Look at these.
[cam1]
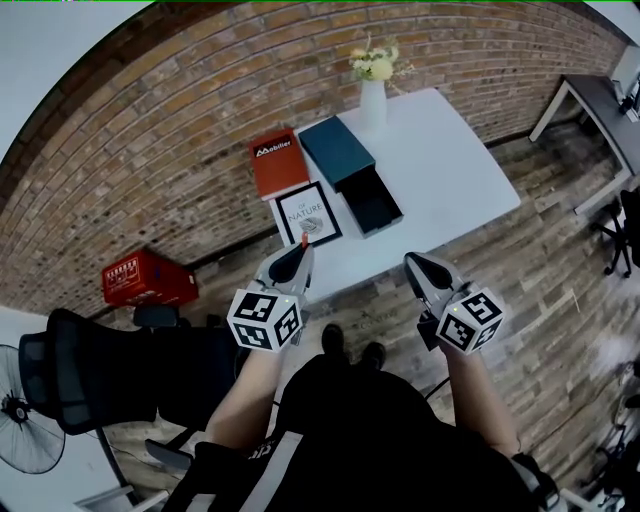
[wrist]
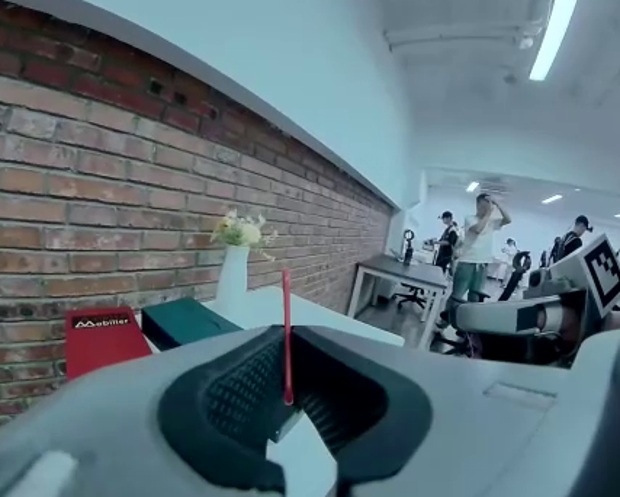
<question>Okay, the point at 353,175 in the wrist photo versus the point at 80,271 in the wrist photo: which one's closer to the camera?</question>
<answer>point at 80,271 in the wrist photo</answer>
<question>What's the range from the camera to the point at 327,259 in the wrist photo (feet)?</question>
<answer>5.0</answer>
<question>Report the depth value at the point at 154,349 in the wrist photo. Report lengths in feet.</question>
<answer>1.3</answer>
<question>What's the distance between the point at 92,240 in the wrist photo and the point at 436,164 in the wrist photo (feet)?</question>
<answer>11.2</answer>
